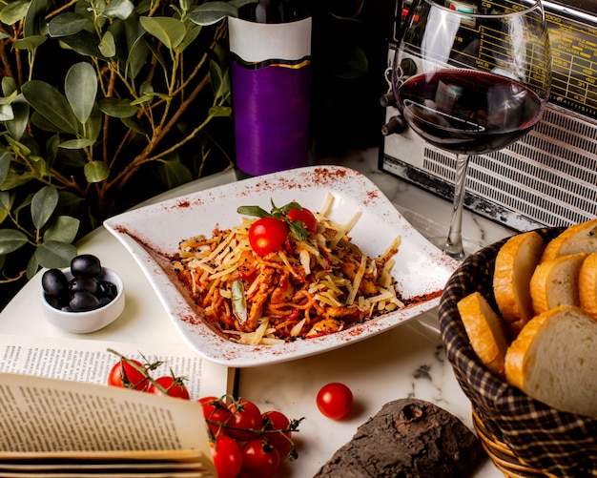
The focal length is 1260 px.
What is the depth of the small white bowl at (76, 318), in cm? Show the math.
Endpoints: (44, 316), (124, 290)
True span ≈ 5.9 cm
Span in the image = √((124 - 44)² + (316 - 290)²) = 84 px
Depth = focal length · true span / span in the image = 1260 · 5.9 / 84 = 88.5 cm
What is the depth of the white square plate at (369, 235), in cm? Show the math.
Endpoints: (176, 330), (450, 257)
True span ≈ 21.4 cm
Span in the image = √((450 - 176)² + (330 - 257)²) = 284 px
Depth = focal length · true span / span in the image = 1260 · 21.4 / 284 = 94.9 cm
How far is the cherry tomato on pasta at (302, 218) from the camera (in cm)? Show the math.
Endpoints: (288, 211), (316, 229)
True span ≈ 2.4 cm
Span in the image = √((316 - 288)² + (229 - 211)²) = 33 px
Depth = focal length · true span / span in the image = 1260 · 2.4 / 33 = 91.6 cm
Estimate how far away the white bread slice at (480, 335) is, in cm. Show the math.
Endpoints: (467, 295), (504, 377)
True span ≈ 5.1 cm
Span in the image = √((504 - 467)² + (377 - 295)²) = 90 px
Depth = focal length · true span / span in the image = 1260 · 5.1 / 90 = 71.4 cm
